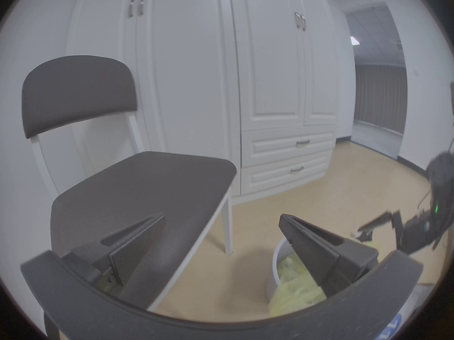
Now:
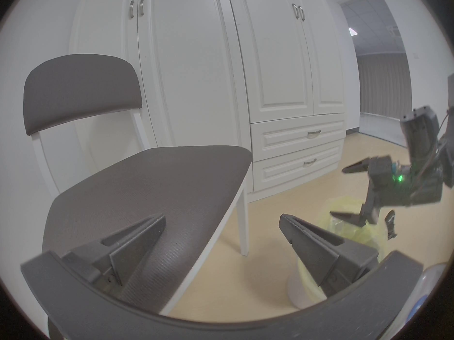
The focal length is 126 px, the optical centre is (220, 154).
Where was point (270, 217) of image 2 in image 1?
[255, 219]
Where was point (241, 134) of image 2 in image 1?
[231, 141]
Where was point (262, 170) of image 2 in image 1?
[250, 175]
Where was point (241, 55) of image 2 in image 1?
[237, 64]
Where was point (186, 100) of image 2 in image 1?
[180, 106]
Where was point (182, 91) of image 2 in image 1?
[176, 97]
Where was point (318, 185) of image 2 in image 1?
[303, 192]
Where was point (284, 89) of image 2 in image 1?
[276, 99]
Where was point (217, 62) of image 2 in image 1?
[213, 70]
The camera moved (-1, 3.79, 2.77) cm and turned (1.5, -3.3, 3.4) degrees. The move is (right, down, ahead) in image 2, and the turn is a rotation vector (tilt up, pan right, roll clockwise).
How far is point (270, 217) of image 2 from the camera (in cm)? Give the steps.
In image 1: (255, 219)
Lens distortion: too large to triangulate
Depth by eye: about 56.7 cm
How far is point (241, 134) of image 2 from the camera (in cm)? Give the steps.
In image 1: (231, 141)
Lens distortion: small
With the camera's turn undone = (231, 141) rotated by (-1.5, 3.3, -3.4) degrees = (238, 143)
Shift in y = 143 - 134 = 9 px, too small to triangulate
Depth by eye: about 53.9 cm
